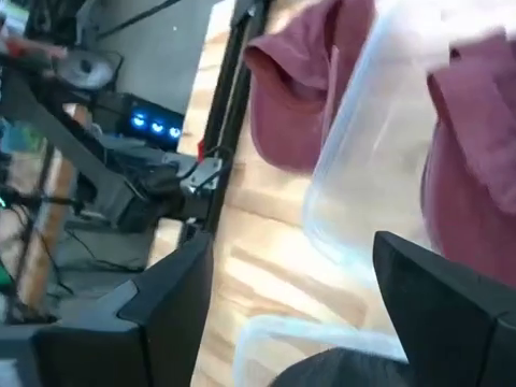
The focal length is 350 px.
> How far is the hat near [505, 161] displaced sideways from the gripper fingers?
My estimate is 14.7 cm right.
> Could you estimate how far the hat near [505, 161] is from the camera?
It's 23.0 cm away.
